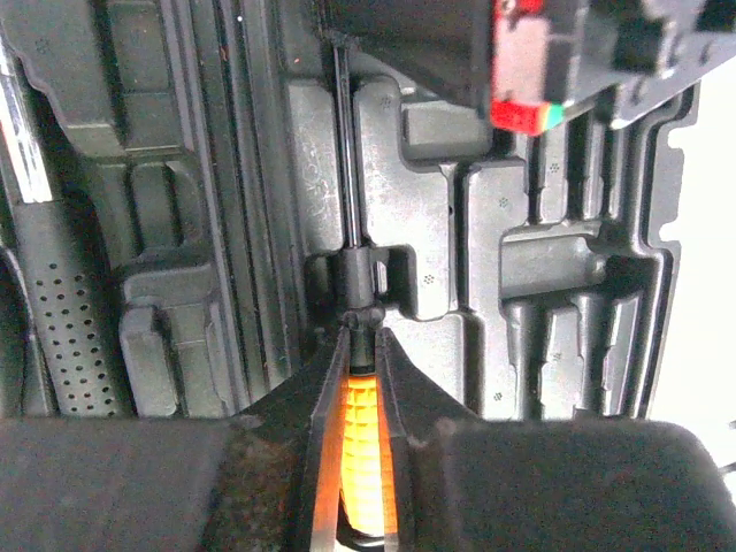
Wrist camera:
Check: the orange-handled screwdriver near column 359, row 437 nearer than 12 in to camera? yep
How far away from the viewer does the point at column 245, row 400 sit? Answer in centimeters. Depth: 13.8 cm.
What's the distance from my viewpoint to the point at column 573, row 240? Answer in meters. Roughly 0.164 m from the viewpoint.
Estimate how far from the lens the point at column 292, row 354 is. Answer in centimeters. Approximately 13.6 cm.
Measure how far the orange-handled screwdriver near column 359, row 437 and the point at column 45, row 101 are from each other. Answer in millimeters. roughly 127 mm
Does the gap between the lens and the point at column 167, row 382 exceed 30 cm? nope
